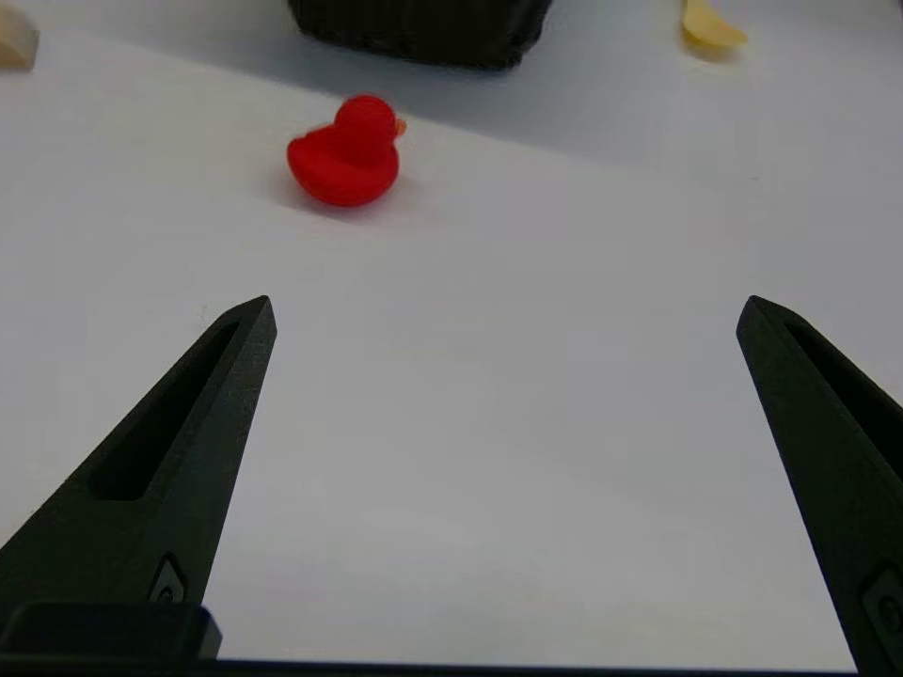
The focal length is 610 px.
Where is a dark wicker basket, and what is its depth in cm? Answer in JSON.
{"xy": [478, 34], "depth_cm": 33.1}
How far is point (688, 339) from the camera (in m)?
0.265
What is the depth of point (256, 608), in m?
0.181
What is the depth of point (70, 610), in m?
0.061
